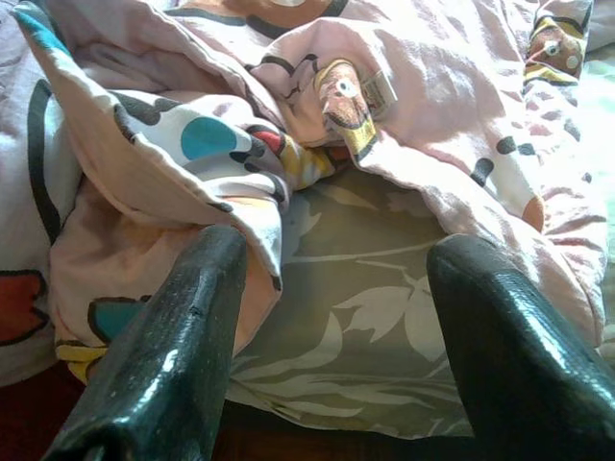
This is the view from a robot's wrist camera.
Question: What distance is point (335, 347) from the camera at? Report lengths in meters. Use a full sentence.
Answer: The camera sees point (335, 347) at a depth of 0.258 meters.

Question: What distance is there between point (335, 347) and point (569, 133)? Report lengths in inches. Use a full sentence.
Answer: Point (335, 347) and point (569, 133) sit about 8.9 inches from each other.

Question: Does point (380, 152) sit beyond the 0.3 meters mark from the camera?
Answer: Nope.

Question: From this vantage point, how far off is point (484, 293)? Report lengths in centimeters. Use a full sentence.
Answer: Measured from the camera, point (484, 293) is 7.1 centimeters away.

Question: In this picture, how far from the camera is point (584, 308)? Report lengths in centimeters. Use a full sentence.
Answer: The distance between the lens and point (584, 308) is 20.8 centimeters.

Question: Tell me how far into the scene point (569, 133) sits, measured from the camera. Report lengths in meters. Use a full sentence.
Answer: Point (569, 133) is at a depth of 0.272 meters.

